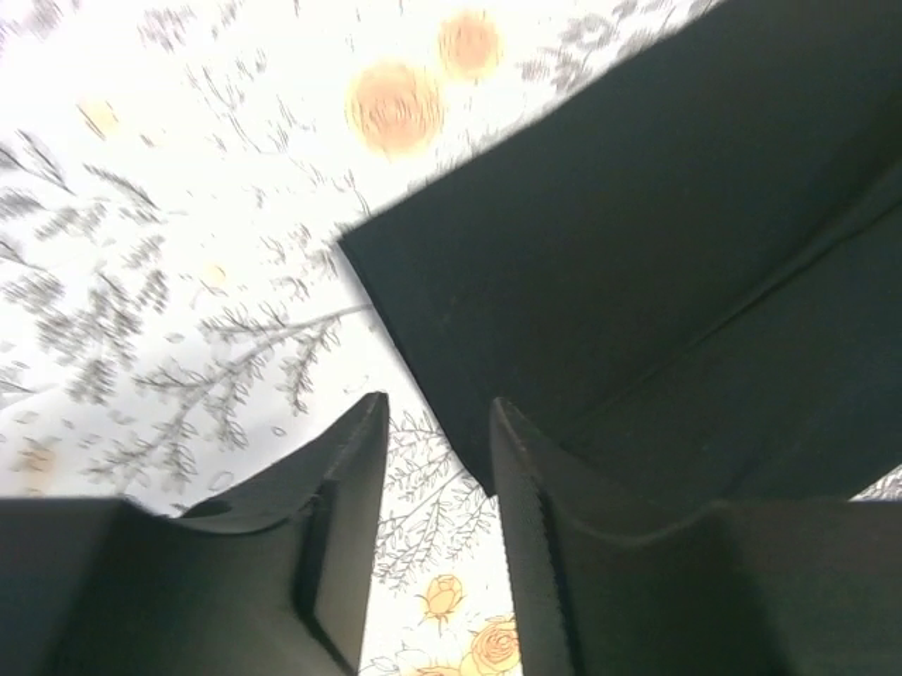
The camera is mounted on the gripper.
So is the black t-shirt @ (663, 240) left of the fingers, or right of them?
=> Easy: right.
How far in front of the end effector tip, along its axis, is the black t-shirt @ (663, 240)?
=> Close to 10.9 centimetres.
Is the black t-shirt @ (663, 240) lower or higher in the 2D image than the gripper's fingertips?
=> The black t-shirt @ (663, 240) is higher in the 2D image.
